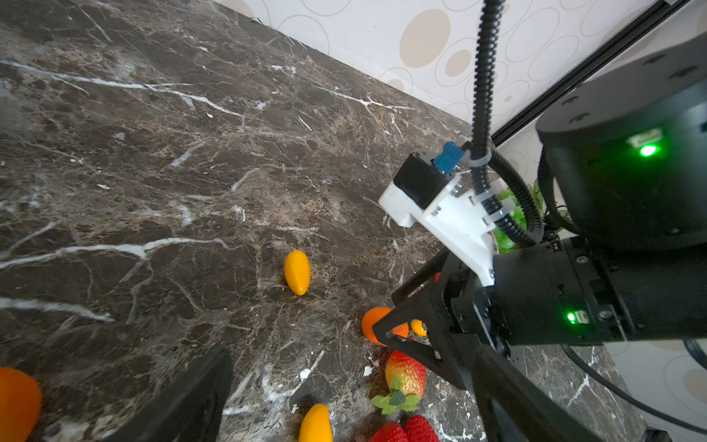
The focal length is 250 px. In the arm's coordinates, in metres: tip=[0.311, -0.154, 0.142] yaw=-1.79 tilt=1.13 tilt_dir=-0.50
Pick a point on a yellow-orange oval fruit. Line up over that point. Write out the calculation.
Yellow-orange oval fruit: pixel (298, 270)
Where the gripper would land: (258, 382)
Error right in the picture: about 0.013 m
Error up in the picture: about 0.079 m
Picture right, in the arm's axes = (cos(yaw), sin(yaw)) = (cos(-1.79), sin(-1.79)) = (-0.217, -0.976)
Picture up, in the arm's axes = (-sin(yaw), cos(yaw)) = (0.976, -0.217)
Move = error right * picture right + error up * picture up = 0.013 * (-0.217, -0.976) + 0.079 * (0.976, -0.217) = (0.074, -0.030) m
Target = tip + move = (0.311, -0.154) + (0.074, -0.030) = (0.385, -0.184) m
Length of the move = sqrt(0.074^2 + (-0.030)^2) = 0.080 m
Already lined up (within 0.02 m)? 0.080 >= 0.02, so no
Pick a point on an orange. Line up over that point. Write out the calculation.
Orange: pixel (366, 324)
Where the gripper would land: (258, 382)
Error right in the picture: about 0.088 m
Error up in the picture: about 0.044 m
Picture right, in the arm's axes = (cos(yaw), sin(yaw)) = (cos(-1.79), sin(-1.79)) = (-0.217, -0.976)
Picture up, in the arm's axes = (-sin(yaw), cos(yaw)) = (0.976, -0.217)
Move = error right * picture right + error up * picture up = 0.088 * (-0.217, -0.976) + 0.044 * (0.976, -0.217) = (0.024, -0.095) m
Target = tip + move = (0.311, -0.154) + (0.024, -0.095) = (0.335, -0.249) m
Length of the move = sqrt(0.024^2 + (-0.095)^2) = 0.098 m
Already lined up (within 0.02 m)? 0.098 >= 0.02, so no
